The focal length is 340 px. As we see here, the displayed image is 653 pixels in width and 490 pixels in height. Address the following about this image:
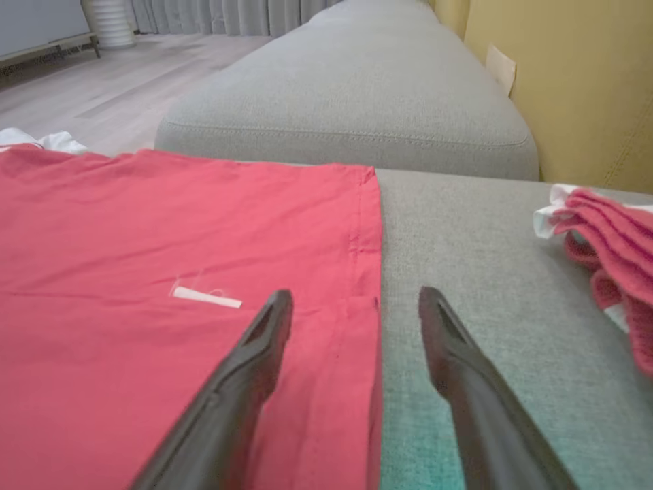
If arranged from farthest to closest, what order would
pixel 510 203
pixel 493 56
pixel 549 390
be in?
pixel 493 56 → pixel 510 203 → pixel 549 390

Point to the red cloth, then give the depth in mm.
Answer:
(118, 272), 158 mm

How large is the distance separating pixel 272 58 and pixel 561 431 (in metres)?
0.701

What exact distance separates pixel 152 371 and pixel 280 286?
57mm

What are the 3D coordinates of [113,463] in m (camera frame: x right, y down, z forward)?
(-0.061, 0.063, 0.093)

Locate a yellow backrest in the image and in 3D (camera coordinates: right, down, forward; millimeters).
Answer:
(629, 82), at (310, -168, 324)

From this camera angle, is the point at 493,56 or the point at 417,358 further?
the point at 493,56

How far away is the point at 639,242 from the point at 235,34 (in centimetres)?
393.0

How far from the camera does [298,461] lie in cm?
9.0

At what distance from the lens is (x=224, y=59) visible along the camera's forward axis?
2.472 meters

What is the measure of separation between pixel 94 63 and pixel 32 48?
1.252ft

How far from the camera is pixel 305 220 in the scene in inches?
7.60

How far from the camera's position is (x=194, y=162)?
0.255 m

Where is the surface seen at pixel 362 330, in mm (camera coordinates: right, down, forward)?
(13, 32, 121)

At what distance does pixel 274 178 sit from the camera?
0.239 meters

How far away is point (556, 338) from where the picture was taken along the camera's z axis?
5.01 inches

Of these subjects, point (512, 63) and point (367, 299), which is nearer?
point (367, 299)

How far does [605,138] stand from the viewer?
1.172 ft

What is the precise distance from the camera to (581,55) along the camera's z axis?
0.403 m
